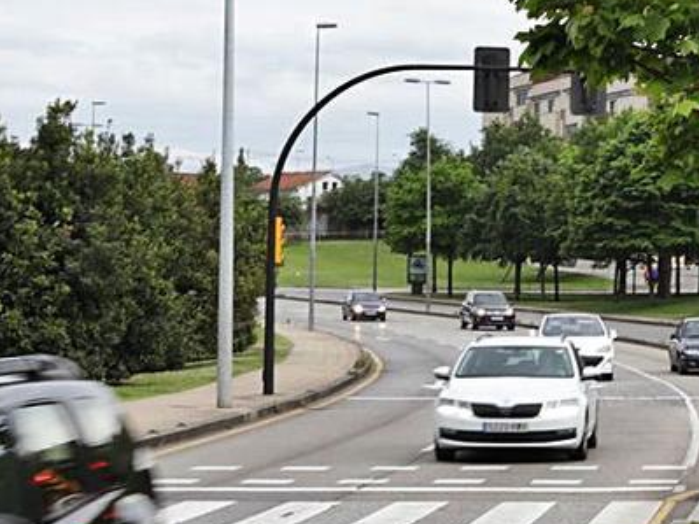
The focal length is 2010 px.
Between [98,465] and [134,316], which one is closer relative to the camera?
[98,465]

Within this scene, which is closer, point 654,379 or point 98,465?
point 98,465

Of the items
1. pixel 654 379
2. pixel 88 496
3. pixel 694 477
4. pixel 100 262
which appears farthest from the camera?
pixel 654 379

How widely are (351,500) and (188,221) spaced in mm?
33204

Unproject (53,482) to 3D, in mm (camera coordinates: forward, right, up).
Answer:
(8204, -1166, -876)

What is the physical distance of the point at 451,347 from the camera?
69007 mm

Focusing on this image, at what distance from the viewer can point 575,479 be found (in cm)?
2264

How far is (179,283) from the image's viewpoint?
5373cm

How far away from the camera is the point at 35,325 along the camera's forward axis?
38.9m

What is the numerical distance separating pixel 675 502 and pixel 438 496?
8.26ft

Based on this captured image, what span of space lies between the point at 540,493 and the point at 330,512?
2784 millimetres

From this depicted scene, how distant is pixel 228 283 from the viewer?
35345 mm

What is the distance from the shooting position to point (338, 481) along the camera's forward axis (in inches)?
896

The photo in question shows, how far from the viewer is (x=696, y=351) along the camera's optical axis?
50252mm

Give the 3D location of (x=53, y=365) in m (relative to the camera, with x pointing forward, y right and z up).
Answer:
(8.83, -1.26, -0.44)

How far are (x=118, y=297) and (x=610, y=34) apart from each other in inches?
1282

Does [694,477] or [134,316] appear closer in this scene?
[694,477]

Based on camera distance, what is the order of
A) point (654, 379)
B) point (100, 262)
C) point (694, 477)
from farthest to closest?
point (654, 379)
point (100, 262)
point (694, 477)

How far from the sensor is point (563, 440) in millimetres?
25091

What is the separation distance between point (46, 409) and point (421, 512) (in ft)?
36.5

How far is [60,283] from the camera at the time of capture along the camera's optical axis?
39.4m

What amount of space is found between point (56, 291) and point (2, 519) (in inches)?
1247

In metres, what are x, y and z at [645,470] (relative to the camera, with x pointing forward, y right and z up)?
(23.67, 3.50, -2.47)
